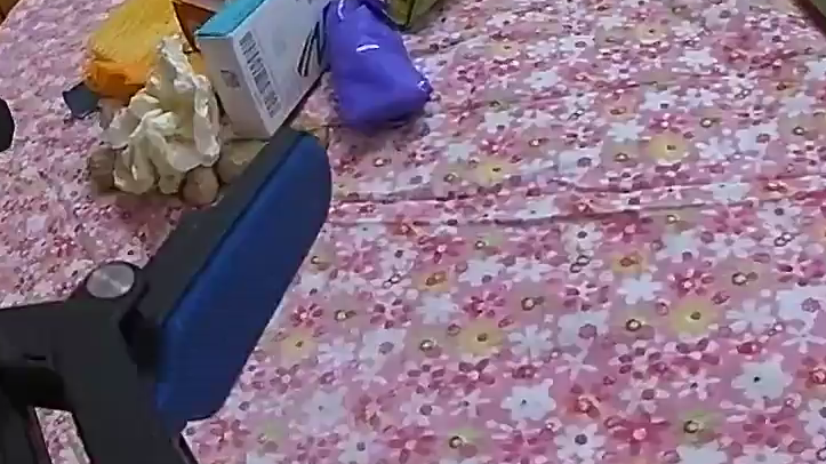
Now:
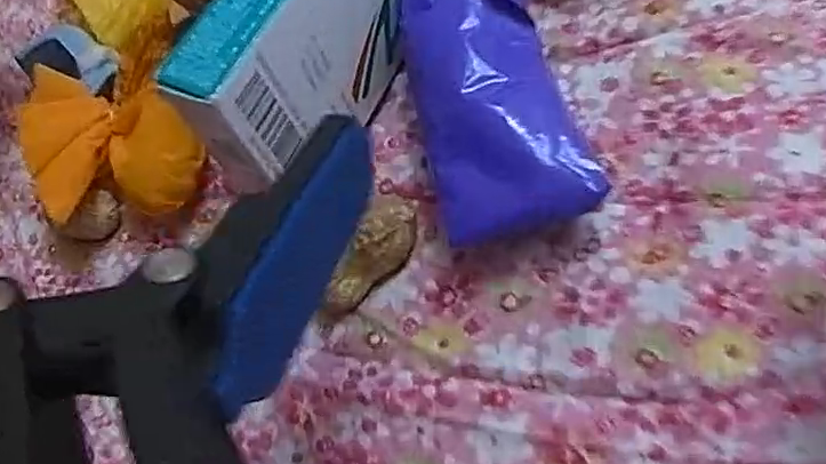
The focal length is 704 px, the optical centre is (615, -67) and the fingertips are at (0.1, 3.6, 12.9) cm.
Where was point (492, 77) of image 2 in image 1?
[374, 45]
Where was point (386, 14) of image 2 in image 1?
[317, 33]
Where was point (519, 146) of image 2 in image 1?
[386, 74]
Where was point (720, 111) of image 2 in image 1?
[499, 65]
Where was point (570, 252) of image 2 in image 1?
[413, 136]
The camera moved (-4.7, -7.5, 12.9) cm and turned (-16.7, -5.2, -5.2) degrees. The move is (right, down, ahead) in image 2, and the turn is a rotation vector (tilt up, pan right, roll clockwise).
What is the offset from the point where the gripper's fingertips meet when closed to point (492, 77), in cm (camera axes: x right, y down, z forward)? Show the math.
Match in image 1: (374, 45)
Lens distortion: small
Without the rotation = (374, 45) rotated by (16.7, 5.2, 5.2) degrees = (444, -181)
Parallax in y = -181 − 77 = -258 px
Pixels from centre = -181 − (-67) = -114 px
Depth = (focal length × move down − pixels from centre × move ahead) / parallax = (704 × (-7.5) − (-114) × 12.9) / (-258) = (-5280 − (-1470.6)) / (-258) = -3809.4 / (-258) = 14.8 cm
Right of the camera = (x − centre x) × depth / focal length = (492 − 615) × 14.8 / 704 = -2.6 cm
Down from the camera = (y − centre y) × depth / focal length = (77 − (-67)) × 14.8 / 704 = 3.0 cm
Offset = (right, down, depth) − fingertips = (-2.6, 3.0, 14.8) − (0.1, 3.6, 12.9) = (-2.7, -0.6, 1.9) cm
Between the fingers? no
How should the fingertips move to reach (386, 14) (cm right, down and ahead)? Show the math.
Match in image 1: (317, 33)
Lens distortion: large, but it mostly cancels out here
Without the rotation = (317, 33) rotated by (16.7, 5.2, 5.2) degrees = (390, -197)
Parallax in y = -197 − 14 = -211 px
Pixels from centre = -197 − (-67) = -130 px
Depth = (focal length × move down − pixels from centre × move ahead) / parallax = (704 × (-7.5) − (-130) × 12.9) / (-211) = (-5280 − (-1677)) / (-211) = -3603 / (-211) = 17.1 cm
Right of the camera ≈ -5.8 cm
Down from the camera ≈ 2.0 cm
Offset = (right, down, depth) − fingertips = (-5.8, 2.0, 17.1) − (0.1, 3.6, 12.9) = (-5.9, -1.6, 4.2) cm
Between the fingers? no
